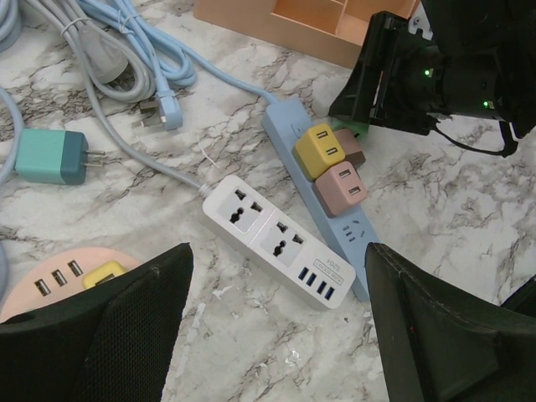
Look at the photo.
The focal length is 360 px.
### If a pointer landed on the pink adapter located at 341,187 when it was meant for the round pink socket hub, which direction would correct it, left or right?
Options: right | left
left

### Taking x to grow rightward, would the offset dx = x_centre - x_object for the round pink socket hub be positive or negative?
Options: negative | positive
positive

### Which direction, left or right, should a viewer glance to move from the yellow adapter located at 318,151 over to the teal plug in this picture?
Options: left | right
left

### Which half of the photo should I crop off to remove the teal plug, left or right?
Options: left | right
left

